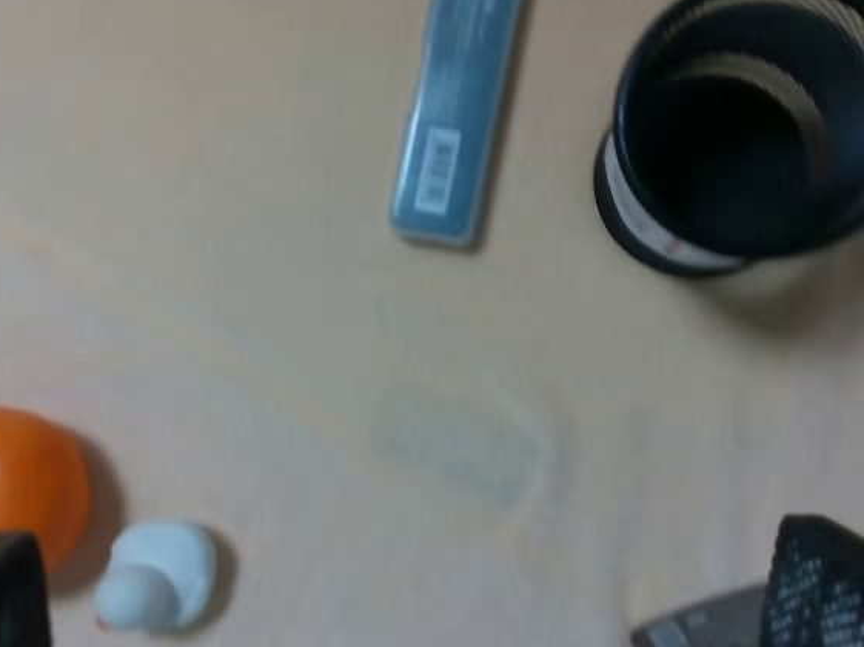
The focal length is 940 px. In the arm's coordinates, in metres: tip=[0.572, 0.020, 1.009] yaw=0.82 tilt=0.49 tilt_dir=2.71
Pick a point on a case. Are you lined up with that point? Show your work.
Case: pixel (458, 103)
Spot straight below the gripper: (464, 467)
Offset right in the picture ≈ -0.001 m
Offset up in the picture ≈ 0.142 m
Picture right, in the arm's axes = (cos(yaw), sin(yaw)) = (cos(0.82), sin(0.82)) = (0.682, 0.731)
Picture up, in the arm's axes = (-sin(yaw), cos(yaw)) = (-0.731, 0.682)
Move = offset right · picture right + offset up · picture up = -0.001 · (0.682, 0.731) + 0.142 · (-0.731, 0.682) = (-0.104, 0.096) m
Goal = tip + move = (0.572, 0.020) + (-0.104, 0.096) = (0.468, 0.116) m
Length of the move = √((-0.104)² + 0.096²) = 0.142 m
Lined up (within 0.02 m)? 0.142 ≥ 0.02, so no
